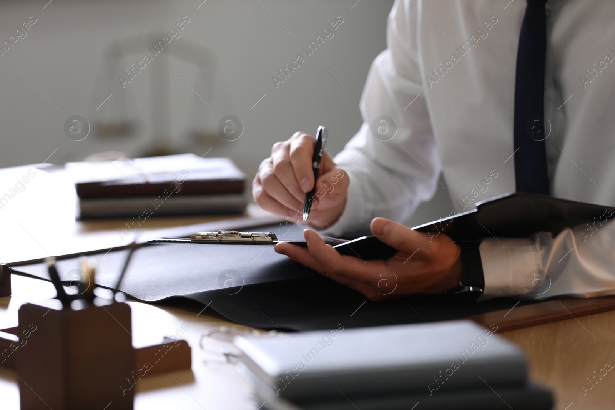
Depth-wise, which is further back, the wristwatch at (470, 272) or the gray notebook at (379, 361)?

The wristwatch.

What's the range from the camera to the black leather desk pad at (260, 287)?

About 33.7 inches.

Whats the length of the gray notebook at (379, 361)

About 6.7 inches.

